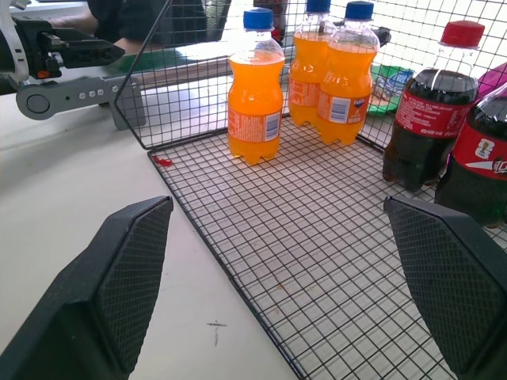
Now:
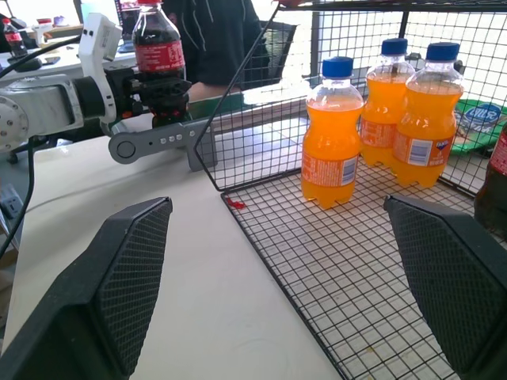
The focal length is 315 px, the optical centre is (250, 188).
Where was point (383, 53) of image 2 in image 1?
[308, 10]
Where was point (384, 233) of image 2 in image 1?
[304, 186]
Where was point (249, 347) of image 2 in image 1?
[168, 293]
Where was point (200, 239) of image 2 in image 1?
[123, 196]
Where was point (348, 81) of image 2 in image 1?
[268, 33]
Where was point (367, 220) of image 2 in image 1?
[290, 174]
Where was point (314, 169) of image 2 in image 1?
[238, 124]
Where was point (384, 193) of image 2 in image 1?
[308, 150]
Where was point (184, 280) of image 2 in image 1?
hidden
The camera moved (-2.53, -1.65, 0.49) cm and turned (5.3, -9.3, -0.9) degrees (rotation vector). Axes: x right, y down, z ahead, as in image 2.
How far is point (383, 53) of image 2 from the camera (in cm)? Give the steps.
In image 1: (308, 10)
Lens distortion: small
With the camera's turn undone = (308, 10) rotated by (-5.3, 9.3, 0.9) degrees = (361, 41)
Shift in x = 361 - 383 = -22 px
Pixels from centre = 361 - 250 = 111 px
Depth = (focal length * move right - pixels from centre * move ahead) / shift = (315 * (-2.53) - 111 * 0.49) / (-22) = (-796.95 - 54.39) / (-22) = -851.34 / (-22) = 38.7 cm
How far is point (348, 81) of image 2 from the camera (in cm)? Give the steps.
In image 1: (268, 33)
Lens distortion: small
With the camera's turn undone = (268, 33) rotated by (-5.3, 9.3, 0.9) degrees = (321, 65)
Shift in x = 321 - 348 = -27 px
Pixels from centre = 321 - 250 = 71 px
Depth = (focal length * move right - pixels from centre * move ahead) / shift = (315 * (-2.53) - 71 * 0.49) / (-27) = (-796.95 - 34.79) / (-27) = -831.74 / (-27) = 30.8 cm
